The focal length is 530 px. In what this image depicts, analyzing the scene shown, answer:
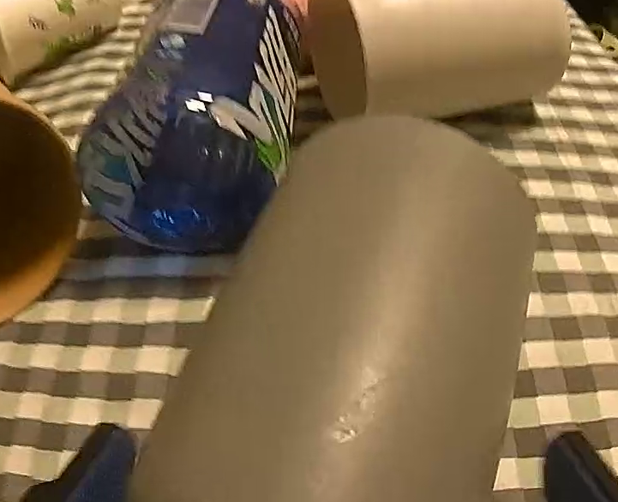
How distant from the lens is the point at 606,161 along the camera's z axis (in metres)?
0.208

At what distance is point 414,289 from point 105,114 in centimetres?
11.1

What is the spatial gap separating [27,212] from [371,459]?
177 mm

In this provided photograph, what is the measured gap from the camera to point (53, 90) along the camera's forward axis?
0.268 m

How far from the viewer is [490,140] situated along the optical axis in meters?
0.218

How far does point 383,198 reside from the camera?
0.338 feet

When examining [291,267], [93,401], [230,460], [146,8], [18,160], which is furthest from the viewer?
[146,8]

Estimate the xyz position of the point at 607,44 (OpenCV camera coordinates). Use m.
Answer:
(0.825, -0.598, 1.237)

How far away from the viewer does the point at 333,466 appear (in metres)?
0.073

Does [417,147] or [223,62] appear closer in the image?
[417,147]

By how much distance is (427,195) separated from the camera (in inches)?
4.08

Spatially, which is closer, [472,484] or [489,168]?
[472,484]

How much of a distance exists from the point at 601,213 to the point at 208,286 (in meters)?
0.152

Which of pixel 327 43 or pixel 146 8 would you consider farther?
pixel 146 8

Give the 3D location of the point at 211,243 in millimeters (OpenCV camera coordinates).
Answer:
(-33, -3, 178)

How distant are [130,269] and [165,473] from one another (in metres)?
0.116

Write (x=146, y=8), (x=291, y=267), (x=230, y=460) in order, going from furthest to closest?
(x=146, y=8)
(x=291, y=267)
(x=230, y=460)

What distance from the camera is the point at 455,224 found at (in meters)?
0.102

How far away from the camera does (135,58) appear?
0.162 m

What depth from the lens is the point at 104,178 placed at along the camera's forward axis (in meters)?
0.159

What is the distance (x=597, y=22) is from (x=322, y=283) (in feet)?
5.420

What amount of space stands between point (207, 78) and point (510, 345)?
107 millimetres

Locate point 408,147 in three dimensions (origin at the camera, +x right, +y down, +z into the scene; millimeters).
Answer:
(21, -22, 110)
